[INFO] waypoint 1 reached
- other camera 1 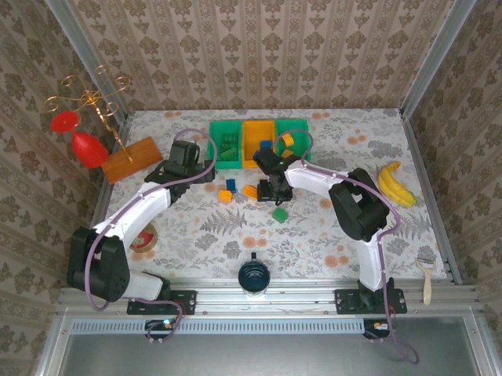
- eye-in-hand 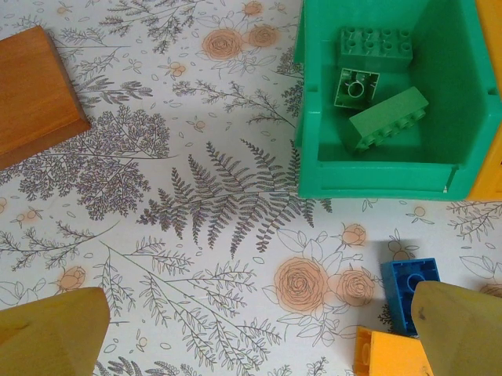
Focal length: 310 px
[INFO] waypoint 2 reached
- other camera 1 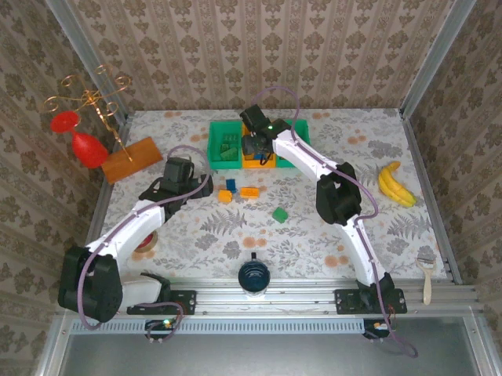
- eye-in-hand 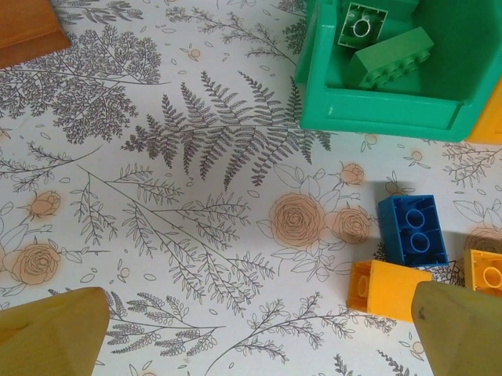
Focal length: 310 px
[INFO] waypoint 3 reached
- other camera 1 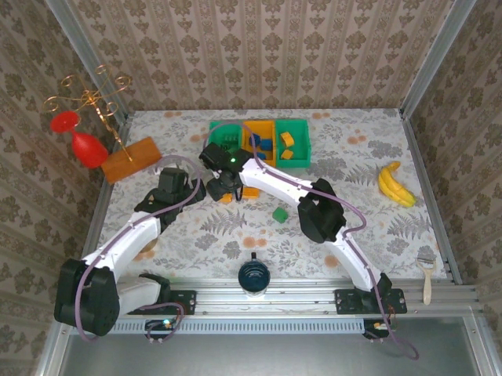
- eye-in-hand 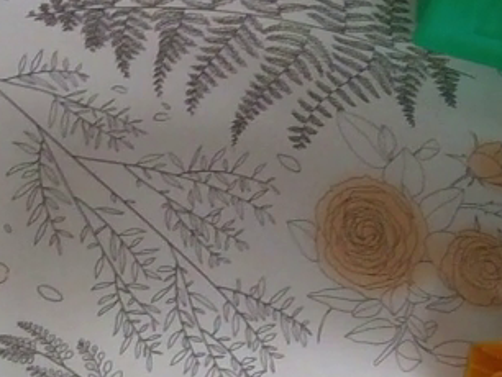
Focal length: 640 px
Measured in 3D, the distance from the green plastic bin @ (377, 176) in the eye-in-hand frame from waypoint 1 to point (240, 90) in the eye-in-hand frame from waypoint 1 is 14.8 centimetres.
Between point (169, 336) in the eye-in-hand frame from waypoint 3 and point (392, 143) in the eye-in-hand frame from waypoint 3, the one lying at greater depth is point (392, 143) in the eye-in-hand frame from waypoint 3.
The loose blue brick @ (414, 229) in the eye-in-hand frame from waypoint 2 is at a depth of 20.7 centimetres.
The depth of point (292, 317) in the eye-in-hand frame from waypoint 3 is 20.8 centimetres.
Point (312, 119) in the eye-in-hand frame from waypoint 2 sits 20.9 centimetres from the camera.
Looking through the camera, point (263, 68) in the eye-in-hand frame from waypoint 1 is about 29.4 centimetres away.
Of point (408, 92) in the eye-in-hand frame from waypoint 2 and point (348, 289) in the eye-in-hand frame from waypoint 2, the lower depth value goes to point (348, 289) in the eye-in-hand frame from waypoint 2.
